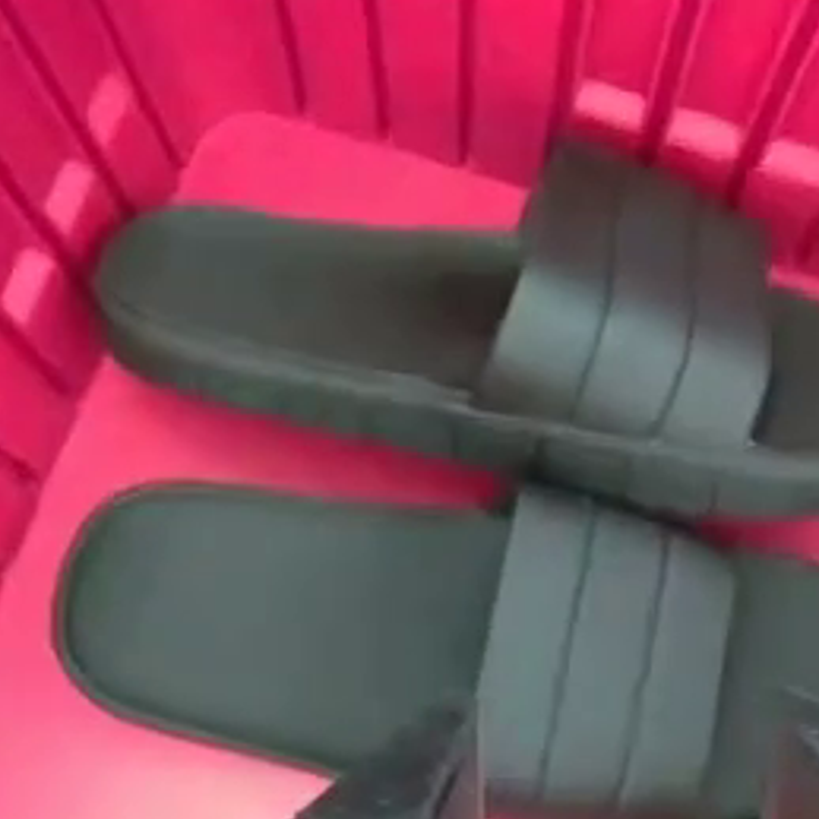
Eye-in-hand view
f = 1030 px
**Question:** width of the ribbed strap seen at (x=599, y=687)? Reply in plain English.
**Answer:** The width across the ribbed strap seen at (x=599, y=687) works out to 6.9 cm.

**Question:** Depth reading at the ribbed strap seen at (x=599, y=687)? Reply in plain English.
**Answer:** From the viewpoint of this photo, the ribbed strap seen at (x=599, y=687) is 28.7 cm away.

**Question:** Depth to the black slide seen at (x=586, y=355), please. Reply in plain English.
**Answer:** The range from the camera to the black slide seen at (x=586, y=355) is 28.9 cm.

